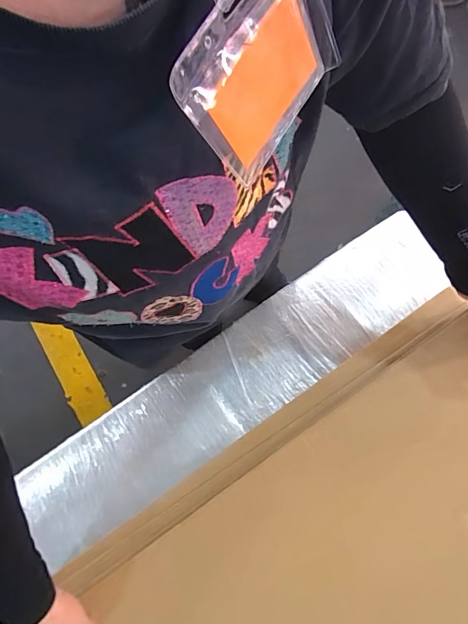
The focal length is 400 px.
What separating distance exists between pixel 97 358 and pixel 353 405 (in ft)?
3.285

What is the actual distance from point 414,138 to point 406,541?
502 millimetres

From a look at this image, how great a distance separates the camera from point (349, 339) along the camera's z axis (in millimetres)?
622

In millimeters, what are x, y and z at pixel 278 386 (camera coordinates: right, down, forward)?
(70, 114, 622)

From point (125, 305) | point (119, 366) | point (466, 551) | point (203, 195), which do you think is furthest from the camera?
point (119, 366)

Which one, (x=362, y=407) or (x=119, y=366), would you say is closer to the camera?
(x=362, y=407)

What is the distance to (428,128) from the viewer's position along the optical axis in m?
0.364

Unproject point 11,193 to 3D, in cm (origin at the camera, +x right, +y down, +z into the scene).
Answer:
(-10.6, -5.7, 19.2)

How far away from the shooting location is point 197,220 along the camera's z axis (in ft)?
0.808

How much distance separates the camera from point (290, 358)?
62.8cm

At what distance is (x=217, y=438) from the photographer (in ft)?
1.985

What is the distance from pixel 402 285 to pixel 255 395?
0.300 meters

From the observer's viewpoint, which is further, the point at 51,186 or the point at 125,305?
the point at 125,305

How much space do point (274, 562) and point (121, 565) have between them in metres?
0.198

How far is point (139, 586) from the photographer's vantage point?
0.511 meters

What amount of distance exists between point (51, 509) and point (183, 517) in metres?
0.203

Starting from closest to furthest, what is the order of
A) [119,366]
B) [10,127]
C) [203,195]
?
[10,127]
[203,195]
[119,366]

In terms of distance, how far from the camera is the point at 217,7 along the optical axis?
0.167 metres

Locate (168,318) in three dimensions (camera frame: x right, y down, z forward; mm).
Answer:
(-57, 5, 349)

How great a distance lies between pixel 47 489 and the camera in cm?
61.5

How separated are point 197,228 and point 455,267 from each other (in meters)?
0.323

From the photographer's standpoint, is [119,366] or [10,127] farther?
[119,366]

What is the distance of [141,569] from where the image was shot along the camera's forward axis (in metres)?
0.516
